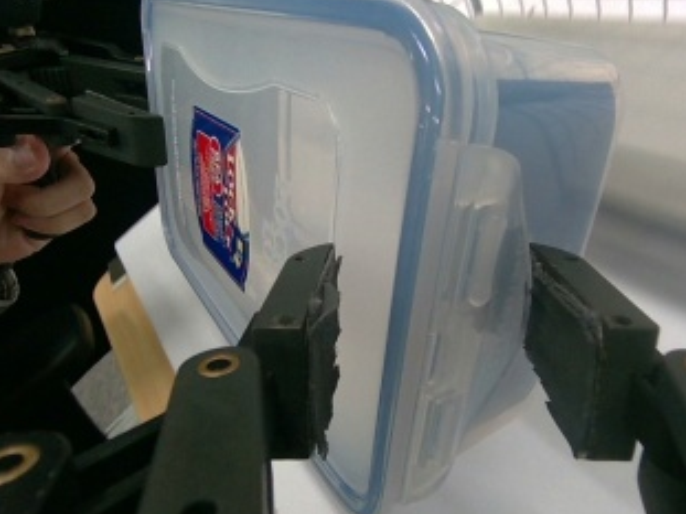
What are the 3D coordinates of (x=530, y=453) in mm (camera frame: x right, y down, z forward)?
(84, 88, 207)

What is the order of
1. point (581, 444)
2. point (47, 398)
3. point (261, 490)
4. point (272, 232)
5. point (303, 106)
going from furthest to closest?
point (47, 398) > point (272, 232) > point (303, 106) > point (581, 444) > point (261, 490)

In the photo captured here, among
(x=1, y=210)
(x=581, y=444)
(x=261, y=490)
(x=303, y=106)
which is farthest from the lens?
(x=1, y=210)

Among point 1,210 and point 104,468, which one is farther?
point 1,210

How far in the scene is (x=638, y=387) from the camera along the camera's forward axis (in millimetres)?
67

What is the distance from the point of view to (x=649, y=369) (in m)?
0.068

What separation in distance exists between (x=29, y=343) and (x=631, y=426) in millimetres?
481

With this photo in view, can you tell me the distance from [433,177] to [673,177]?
0.224 m

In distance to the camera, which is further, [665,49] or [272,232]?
[665,49]

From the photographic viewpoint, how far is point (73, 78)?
0.846 ft

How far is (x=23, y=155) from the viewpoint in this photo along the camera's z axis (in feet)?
0.779

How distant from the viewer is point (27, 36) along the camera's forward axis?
0.257m

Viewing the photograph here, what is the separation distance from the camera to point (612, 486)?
18.4 cm

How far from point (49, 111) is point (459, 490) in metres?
0.244

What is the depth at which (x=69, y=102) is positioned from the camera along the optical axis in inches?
8.55

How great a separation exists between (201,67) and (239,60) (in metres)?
0.036

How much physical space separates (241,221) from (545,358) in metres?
0.135

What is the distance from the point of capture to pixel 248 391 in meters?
0.062

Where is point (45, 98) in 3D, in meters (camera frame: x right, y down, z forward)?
(-0.126, -0.068, 0.216)

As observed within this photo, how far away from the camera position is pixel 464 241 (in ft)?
0.286

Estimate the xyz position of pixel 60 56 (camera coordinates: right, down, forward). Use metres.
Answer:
(-0.142, -0.102, 0.255)

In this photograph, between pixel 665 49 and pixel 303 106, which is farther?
pixel 665 49
